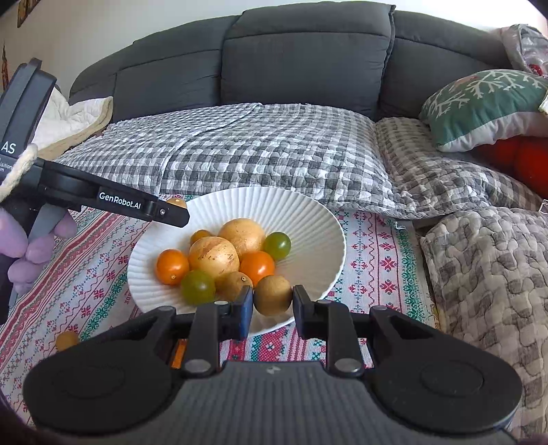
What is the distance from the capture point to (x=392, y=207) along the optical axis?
27.8 centimetres

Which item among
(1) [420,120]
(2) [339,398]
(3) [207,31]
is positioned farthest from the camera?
(3) [207,31]

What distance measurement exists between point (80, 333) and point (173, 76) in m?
0.984

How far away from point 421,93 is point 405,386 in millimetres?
805

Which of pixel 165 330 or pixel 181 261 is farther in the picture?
pixel 181 261

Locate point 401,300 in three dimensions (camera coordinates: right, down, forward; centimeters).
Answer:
(12.2, 6.4, 21.2)

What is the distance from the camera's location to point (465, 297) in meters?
0.179

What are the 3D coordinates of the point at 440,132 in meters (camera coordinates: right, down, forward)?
(0.265, -0.158, 0.314)

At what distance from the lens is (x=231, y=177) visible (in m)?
0.365

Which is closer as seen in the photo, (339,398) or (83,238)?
(339,398)

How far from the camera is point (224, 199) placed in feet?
1.044

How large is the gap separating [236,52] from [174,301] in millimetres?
882

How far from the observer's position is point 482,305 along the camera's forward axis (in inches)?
6.06

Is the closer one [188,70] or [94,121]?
[188,70]

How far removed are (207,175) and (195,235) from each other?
15.3cm

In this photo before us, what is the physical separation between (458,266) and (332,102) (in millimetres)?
650

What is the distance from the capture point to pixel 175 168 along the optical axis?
39.9cm

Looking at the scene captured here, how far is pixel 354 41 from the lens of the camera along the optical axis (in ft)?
1.908

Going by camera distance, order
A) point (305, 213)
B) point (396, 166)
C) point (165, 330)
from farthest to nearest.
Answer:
point (396, 166)
point (305, 213)
point (165, 330)

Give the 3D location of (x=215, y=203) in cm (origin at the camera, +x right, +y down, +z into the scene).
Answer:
(-7.1, -3.6, 31.5)

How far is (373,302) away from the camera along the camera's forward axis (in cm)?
21.7

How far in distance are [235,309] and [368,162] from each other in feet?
1.109

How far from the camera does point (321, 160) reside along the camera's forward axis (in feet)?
1.148
